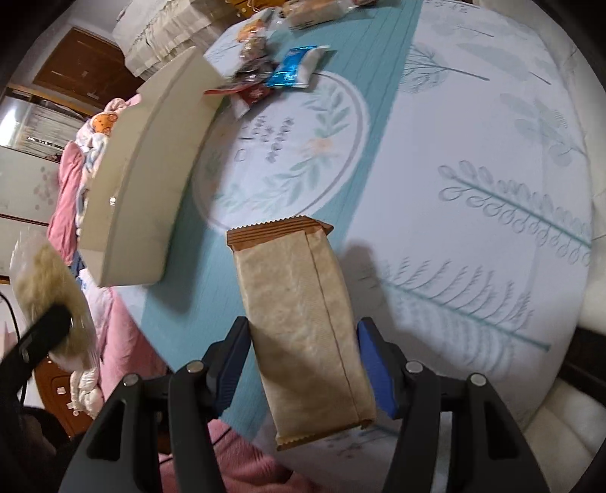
Quick check: width of the long tan packet at column 303, row 325, in cm? Roughly is fine. Reply in plain English. -> Width-wise, the long tan packet at column 303, row 325 comes in at 5 cm.
Which lies at the greater depth: the white box at column 151, row 167 or the long tan packet at column 303, row 325? Reply in plain English. -> Looking at the white box at column 151, row 167 and the long tan packet at column 303, row 325, the one further back is the white box.
